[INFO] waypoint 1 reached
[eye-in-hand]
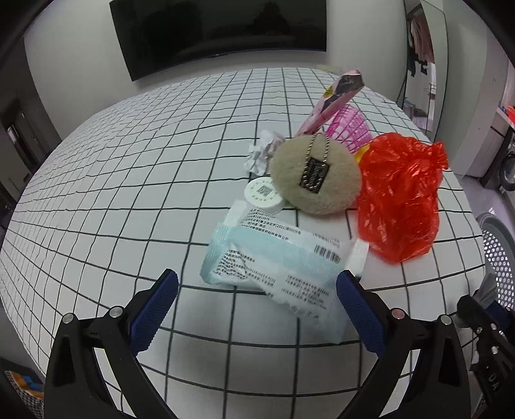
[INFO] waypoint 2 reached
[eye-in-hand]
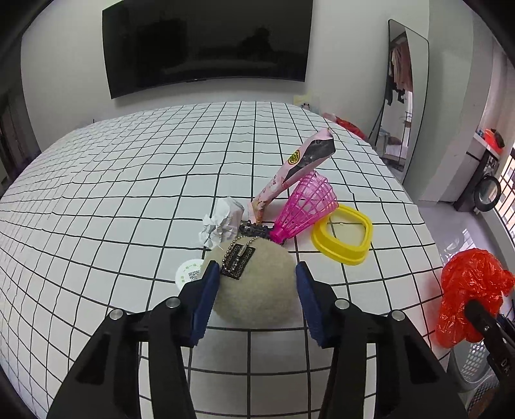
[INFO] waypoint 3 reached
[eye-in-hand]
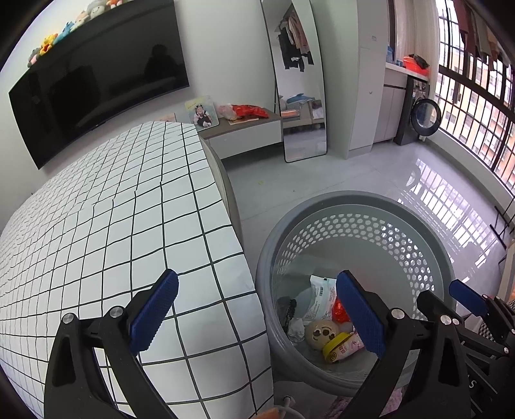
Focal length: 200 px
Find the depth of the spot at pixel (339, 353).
27.9 cm
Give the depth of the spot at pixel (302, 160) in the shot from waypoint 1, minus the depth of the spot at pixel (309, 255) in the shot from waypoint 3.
-19.0 cm
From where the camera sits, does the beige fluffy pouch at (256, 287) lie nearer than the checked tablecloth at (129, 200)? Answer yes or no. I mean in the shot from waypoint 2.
yes
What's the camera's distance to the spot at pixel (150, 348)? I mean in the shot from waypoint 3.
12.3 cm
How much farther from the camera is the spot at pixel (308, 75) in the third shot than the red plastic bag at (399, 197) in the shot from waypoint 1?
106.1 cm
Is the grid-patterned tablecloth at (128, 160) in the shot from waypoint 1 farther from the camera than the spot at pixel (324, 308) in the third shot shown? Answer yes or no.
no
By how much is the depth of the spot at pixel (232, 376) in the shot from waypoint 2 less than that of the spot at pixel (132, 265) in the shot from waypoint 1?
4.3 cm
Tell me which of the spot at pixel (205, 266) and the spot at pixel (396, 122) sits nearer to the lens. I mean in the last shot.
the spot at pixel (205, 266)
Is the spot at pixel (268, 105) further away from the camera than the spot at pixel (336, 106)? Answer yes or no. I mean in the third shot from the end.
yes
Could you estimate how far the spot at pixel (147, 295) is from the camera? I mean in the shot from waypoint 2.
15.4 cm
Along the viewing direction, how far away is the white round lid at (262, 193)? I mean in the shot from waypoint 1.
17.7 cm
